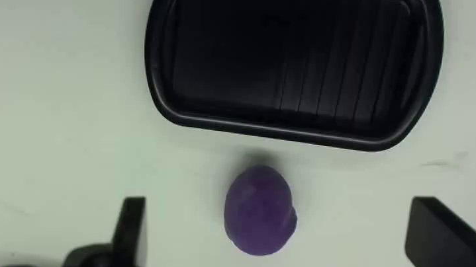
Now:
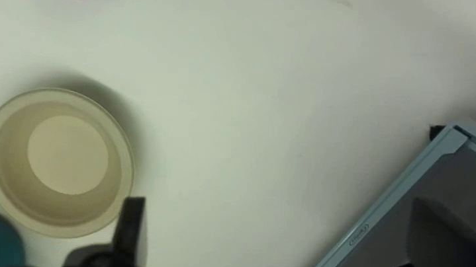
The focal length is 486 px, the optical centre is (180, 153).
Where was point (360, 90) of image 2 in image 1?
out of view
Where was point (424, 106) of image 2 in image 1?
out of view
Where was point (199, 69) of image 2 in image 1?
[394, 262]
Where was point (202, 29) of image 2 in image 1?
[387, 230]
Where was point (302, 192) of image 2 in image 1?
out of view
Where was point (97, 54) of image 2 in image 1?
out of view
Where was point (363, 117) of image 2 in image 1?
out of view
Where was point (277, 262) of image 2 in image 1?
out of view
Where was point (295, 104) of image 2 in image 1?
out of view
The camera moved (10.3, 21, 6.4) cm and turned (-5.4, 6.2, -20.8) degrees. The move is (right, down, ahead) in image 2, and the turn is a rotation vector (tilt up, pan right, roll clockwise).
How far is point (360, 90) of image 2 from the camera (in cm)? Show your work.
Match in image 1: out of view, so can't triangulate
Estimated depth ≈ 46.1 cm
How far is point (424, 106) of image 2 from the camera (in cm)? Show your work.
Match in image 1: out of view, so can't triangulate
Estimated depth ≈ 45.9 cm
